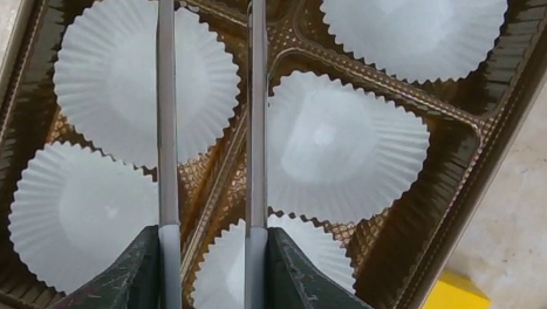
Estimate the real-world distance between pixel column 533, row 152 and pixel column 97, row 288. (in inches) No need to be exact. Don't use digits. Answer: ten inches
does pixel column 231, row 261 sit further than 6 inches away from the lens
Reply YES or NO. Answer: YES
From the camera's point of view, is pixel column 134, row 280 more than 9 inches away? Reply YES or NO. Answer: NO
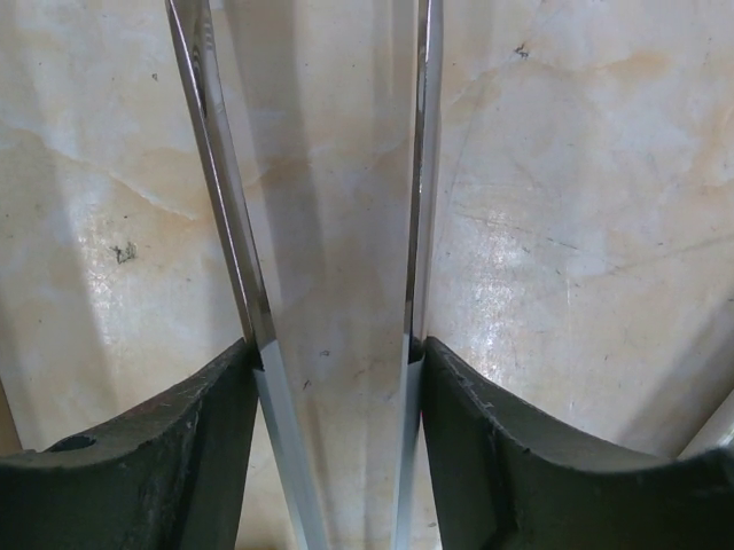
Estimate the real-world distance between pixel column 415, row 289 and pixel column 155, row 457. (in inches) No need to be exact. Don't use digits. Answer: four inches
does pixel column 415, row 289 sit further than 8 inches away from the lens
Reply YES or NO. Answer: NO
From the camera's point of view, is pixel column 61, row 228 more than 4 inches away? Reply YES or NO. Answer: YES
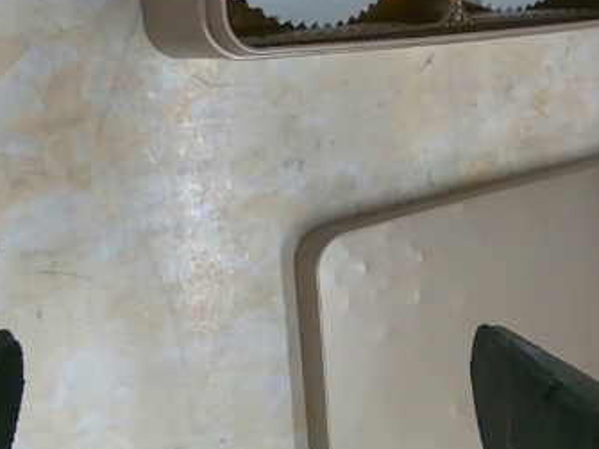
Estimate the real-world distance between pixel column 367, row 308 and pixel column 578, row 190. (in inches) No need to be exact. Don't use digits. Answer: five inches
does pixel column 578, row 190 sit further than 7.8 inches away from the lens
Reply YES or NO. Answer: YES
From the camera's point of view, is pixel column 310, row 272 more than 5.4 inches away? Reply YES or NO. Answer: YES
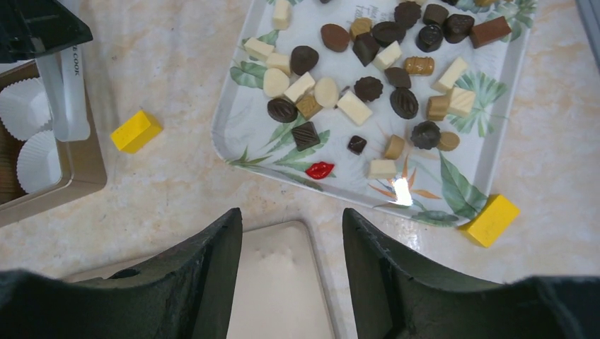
Estimate the real-world distance between pixel column 521, row 248 and pixel column 523, row 42. (in inches) No need to be exact. Don't use digits. Answer: nine inches
does pixel column 120, row 126 sit further than 20 inches away from the lens
Reply YES or NO. Answer: NO
From the camera's point of view, is pixel column 521, row 248 more than 20 inches away? Reply YES or NO. Answer: NO
